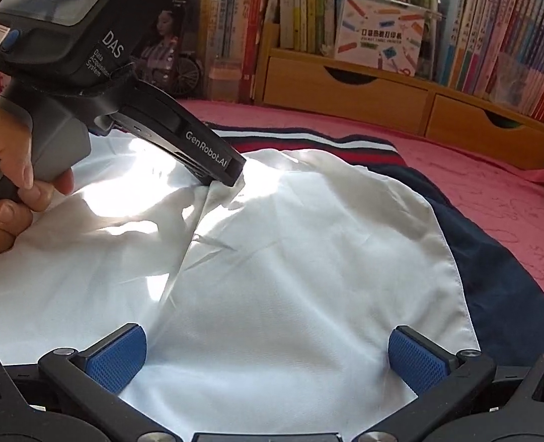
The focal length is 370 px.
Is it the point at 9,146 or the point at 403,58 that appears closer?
the point at 9,146

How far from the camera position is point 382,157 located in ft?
0.924

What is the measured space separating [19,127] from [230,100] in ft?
1.397

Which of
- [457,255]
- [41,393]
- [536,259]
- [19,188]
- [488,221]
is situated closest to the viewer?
[41,393]

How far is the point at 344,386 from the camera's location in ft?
0.379

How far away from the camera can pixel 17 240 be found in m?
0.154

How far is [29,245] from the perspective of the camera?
0.495ft

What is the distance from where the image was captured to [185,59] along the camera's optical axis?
20.64 inches

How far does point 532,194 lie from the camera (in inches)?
16.76

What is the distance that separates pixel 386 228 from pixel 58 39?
0.173 m

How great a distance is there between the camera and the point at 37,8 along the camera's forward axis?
0.114 m

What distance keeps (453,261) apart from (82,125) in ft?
0.647

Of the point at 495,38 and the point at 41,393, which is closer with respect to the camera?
the point at 41,393

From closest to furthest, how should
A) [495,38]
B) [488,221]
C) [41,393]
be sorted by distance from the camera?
1. [41,393]
2. [488,221]
3. [495,38]

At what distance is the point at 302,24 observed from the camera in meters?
0.531

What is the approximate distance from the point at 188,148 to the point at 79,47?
8.1 centimetres

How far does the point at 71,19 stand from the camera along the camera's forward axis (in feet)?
0.365

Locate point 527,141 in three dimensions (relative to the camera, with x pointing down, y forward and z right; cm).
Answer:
(-12.8, 47.5, 39.1)

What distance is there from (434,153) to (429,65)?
0.154 metres

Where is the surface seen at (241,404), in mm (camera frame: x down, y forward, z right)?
(57, 107, -9)

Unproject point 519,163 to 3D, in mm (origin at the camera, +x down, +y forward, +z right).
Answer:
(-95, 491, 384)

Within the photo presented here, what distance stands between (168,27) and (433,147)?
1.371 ft

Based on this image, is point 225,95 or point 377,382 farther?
point 225,95
